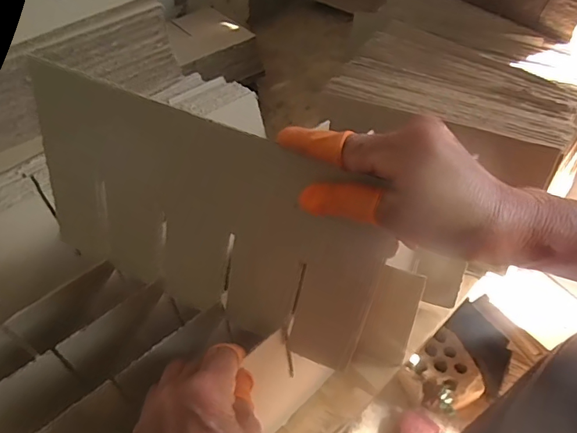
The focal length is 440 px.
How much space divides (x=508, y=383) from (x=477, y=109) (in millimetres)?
452

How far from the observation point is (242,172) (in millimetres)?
293

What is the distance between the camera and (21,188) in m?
0.47

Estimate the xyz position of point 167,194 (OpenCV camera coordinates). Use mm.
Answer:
(-90, -17, 331)

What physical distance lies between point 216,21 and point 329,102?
0.38m

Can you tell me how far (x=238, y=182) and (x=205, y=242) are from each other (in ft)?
0.22

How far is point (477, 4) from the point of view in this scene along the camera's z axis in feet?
2.04

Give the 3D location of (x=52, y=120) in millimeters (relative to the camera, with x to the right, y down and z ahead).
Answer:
(-177, -72, 332)

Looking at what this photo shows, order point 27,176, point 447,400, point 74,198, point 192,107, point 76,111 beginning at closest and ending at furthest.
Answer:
point 76,111 < point 74,198 < point 27,176 < point 192,107 < point 447,400

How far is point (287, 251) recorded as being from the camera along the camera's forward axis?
0.31 meters

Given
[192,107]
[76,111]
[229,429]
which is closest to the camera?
[229,429]

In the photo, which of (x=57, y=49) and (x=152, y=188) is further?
(x=57, y=49)

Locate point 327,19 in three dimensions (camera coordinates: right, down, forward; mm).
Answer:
(90, -449, 1014)

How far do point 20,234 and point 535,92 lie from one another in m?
0.60

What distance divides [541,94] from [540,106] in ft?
0.07

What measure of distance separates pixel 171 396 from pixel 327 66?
79.2cm

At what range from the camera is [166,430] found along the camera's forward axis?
25.0 cm

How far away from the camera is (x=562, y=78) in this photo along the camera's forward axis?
545mm

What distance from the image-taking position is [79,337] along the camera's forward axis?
344 millimetres

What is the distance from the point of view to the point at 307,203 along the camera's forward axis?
0.28 meters

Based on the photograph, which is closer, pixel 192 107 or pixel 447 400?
pixel 192 107

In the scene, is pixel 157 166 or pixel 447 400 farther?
pixel 447 400

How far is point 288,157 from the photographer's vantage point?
270 millimetres
